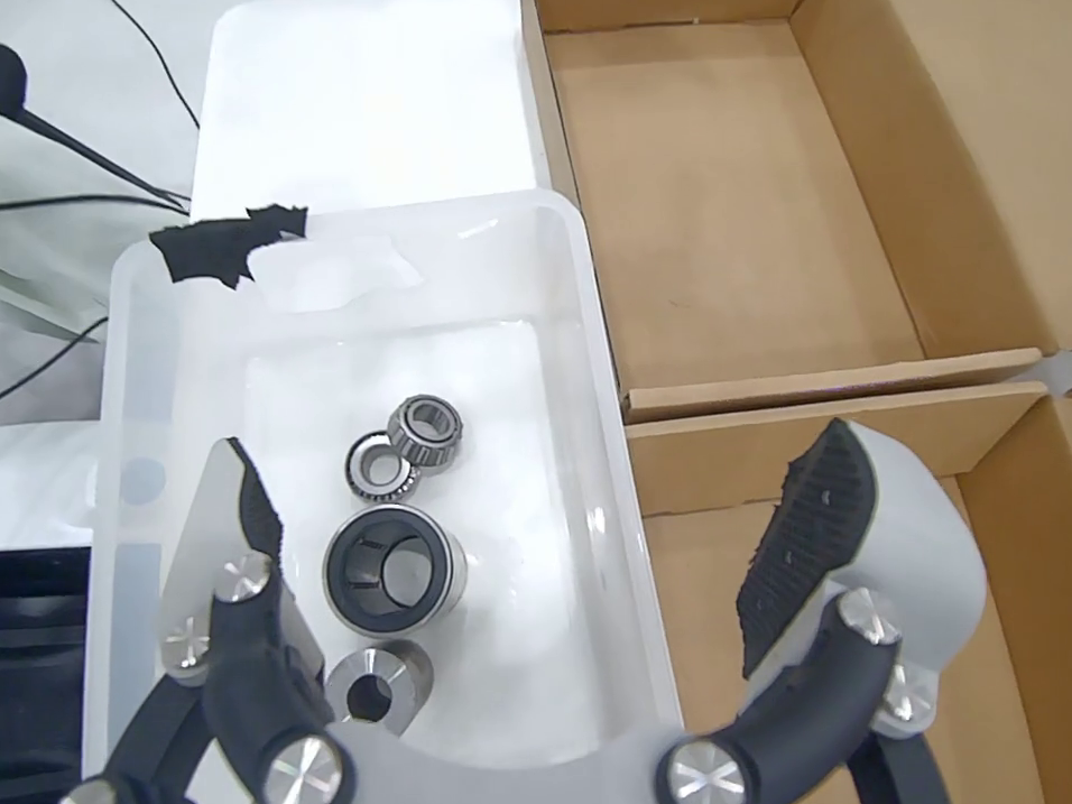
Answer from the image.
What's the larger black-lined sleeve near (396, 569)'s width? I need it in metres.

The larger black-lined sleeve near (396, 569): about 0.050 metres.

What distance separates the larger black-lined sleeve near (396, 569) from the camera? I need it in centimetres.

It's about 22.1 centimetres away.

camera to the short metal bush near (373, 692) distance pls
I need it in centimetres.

Roughly 21.0 centimetres.

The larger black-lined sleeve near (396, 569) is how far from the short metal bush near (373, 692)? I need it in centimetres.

Straight line: 4.8 centimetres.

